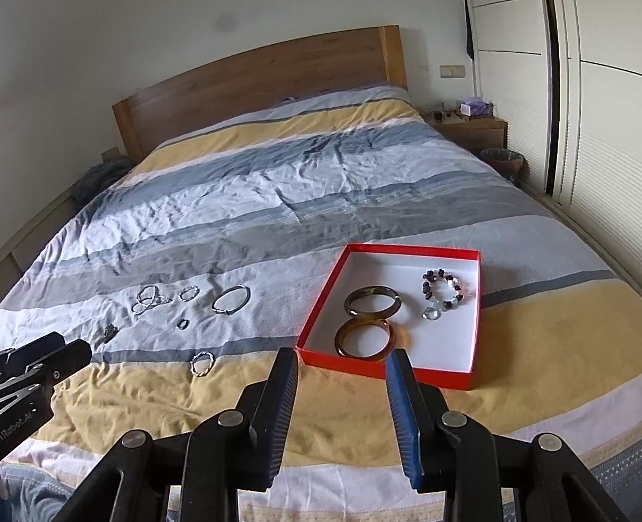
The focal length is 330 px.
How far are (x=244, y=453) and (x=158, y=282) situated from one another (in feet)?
2.110

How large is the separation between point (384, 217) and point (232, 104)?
1574mm

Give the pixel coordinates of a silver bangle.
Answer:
(230, 299)

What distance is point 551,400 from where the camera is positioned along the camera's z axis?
260 mm

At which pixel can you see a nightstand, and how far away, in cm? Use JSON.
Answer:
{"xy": [469, 126], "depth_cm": 155.0}

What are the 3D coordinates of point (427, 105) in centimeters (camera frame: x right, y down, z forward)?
(66.3, -100.7, 183.9)

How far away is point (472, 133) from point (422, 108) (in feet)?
1.428

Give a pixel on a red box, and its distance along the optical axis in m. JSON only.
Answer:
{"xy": [405, 271], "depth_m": 0.484}

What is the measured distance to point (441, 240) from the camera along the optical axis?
1.746 feet

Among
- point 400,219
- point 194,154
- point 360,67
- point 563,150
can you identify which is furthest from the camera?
point 360,67

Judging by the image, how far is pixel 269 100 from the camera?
1.759 meters

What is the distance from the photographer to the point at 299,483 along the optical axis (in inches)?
10.38

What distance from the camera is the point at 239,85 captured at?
67.04 inches

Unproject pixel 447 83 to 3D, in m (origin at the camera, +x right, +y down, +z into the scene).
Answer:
(0.792, -1.158, 1.765)

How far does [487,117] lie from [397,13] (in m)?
0.839

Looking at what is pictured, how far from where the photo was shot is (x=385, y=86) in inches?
61.83

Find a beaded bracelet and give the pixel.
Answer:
(443, 287)

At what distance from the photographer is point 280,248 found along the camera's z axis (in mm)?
621

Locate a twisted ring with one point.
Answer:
[201, 363]

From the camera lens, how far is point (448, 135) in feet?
5.190

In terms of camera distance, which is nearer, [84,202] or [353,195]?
[353,195]

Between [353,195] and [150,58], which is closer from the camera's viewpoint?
[353,195]
